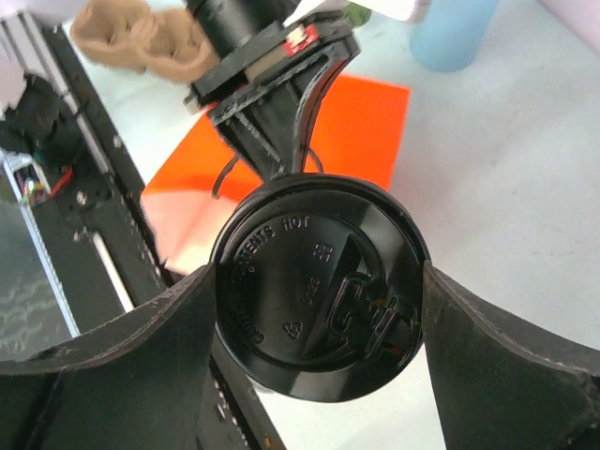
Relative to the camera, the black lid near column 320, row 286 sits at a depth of 14.3 cm.
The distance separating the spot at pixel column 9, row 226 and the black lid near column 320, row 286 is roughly 59.9 cm.
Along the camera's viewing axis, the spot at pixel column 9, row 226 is 58.0 cm out.
